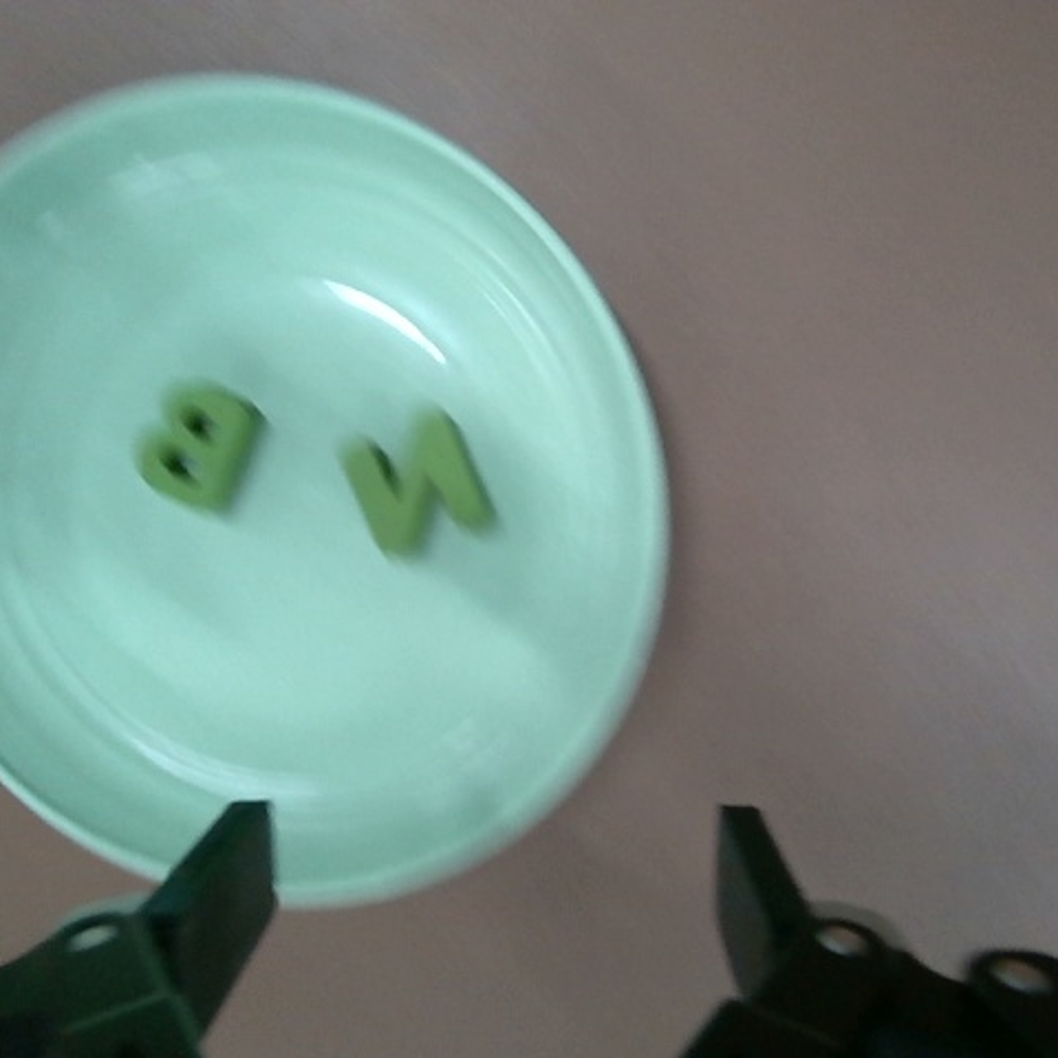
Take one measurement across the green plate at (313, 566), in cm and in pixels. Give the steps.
True size ≈ 20.2 cm
Edge pixels: (26, 135), (499, 845)
Size in pixels = √((499 − 26)² + (845 − 135)²) = 853 px
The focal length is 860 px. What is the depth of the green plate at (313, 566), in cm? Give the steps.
Depth = focal length × true size ÷ size in pixels = 860 × 20.2 ÷ 853 = 20.4 cm
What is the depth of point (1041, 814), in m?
0.228
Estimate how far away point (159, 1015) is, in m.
0.087
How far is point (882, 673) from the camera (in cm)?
22.5
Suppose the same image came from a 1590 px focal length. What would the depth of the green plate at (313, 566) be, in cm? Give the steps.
Depth = focal length × true size ÷ size in pixels = 1590 × 20.2 ÷ 853 = 37.7 cm
